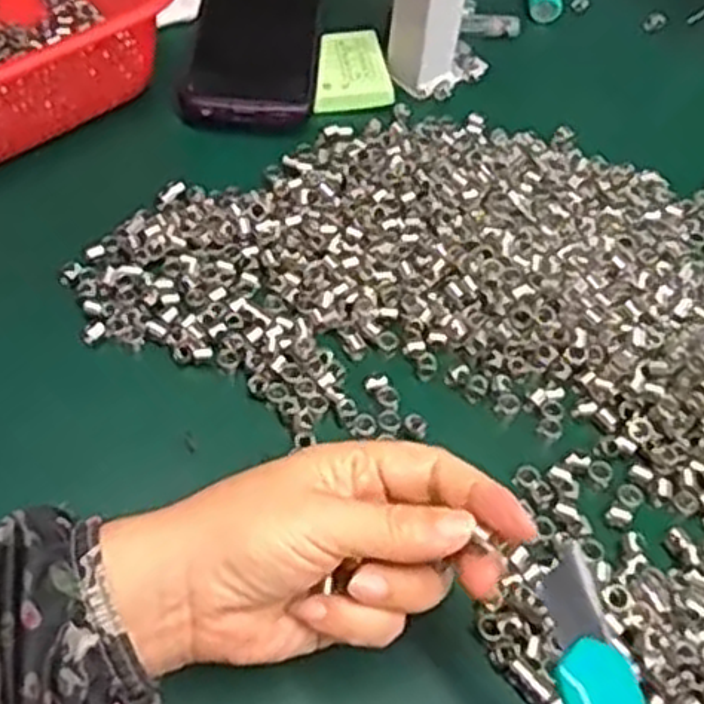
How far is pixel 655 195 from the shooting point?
55.3 cm

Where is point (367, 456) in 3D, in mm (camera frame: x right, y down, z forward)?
(5, 36, 346)

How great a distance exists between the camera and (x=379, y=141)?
564 millimetres

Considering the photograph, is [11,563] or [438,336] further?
[438,336]

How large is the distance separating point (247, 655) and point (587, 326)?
231mm

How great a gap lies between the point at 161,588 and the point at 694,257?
0.34 metres

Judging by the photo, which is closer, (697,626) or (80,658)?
(80,658)

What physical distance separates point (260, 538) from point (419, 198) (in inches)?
10.16

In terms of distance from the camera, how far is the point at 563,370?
0.47m

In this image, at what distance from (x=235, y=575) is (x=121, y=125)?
33.9 centimetres

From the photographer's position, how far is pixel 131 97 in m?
0.58

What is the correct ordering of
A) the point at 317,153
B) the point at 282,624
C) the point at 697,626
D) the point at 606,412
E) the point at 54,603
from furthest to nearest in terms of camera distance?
1. the point at 317,153
2. the point at 606,412
3. the point at 697,626
4. the point at 282,624
5. the point at 54,603

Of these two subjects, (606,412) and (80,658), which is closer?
(80,658)

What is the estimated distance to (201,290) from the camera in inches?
19.05

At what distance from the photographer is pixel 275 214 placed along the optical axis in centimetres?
51.5

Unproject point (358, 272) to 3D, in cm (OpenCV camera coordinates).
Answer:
(0.3, -4.0, 49.4)

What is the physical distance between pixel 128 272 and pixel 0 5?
26.5 centimetres

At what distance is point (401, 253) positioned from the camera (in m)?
0.50

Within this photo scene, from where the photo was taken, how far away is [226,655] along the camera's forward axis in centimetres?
33.2

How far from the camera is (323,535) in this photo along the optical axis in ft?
1.05

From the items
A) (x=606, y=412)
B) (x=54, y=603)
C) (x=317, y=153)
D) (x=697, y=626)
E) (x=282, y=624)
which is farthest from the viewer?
(x=317, y=153)

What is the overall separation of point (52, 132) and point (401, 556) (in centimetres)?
34.4

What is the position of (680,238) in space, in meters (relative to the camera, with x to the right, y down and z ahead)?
(0.174, -0.061, 0.534)
